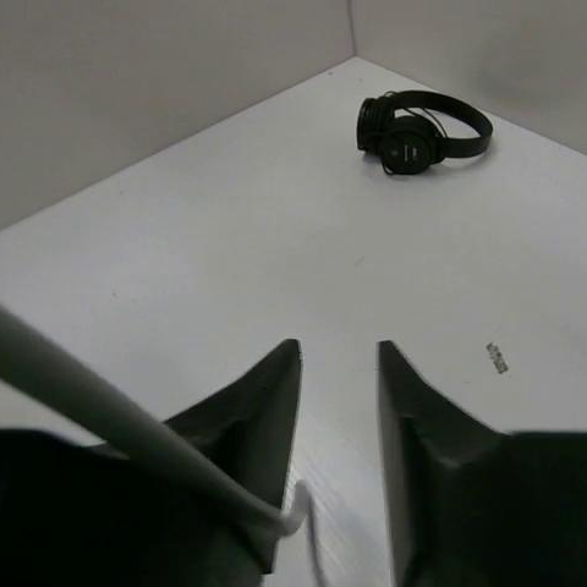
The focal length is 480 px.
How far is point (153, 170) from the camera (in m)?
0.652
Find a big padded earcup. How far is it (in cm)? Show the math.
Position in the image: (411, 141)
Endpoints: (379, 144), (438, 144)
Span in the image = 438 - 379 = 59 px
Real span ~ 6.9 cm
Depth = focal length * real span / span in the image = 480 * 6.9 / 59 = 56.1 cm
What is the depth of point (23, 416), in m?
0.424
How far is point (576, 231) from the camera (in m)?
0.508
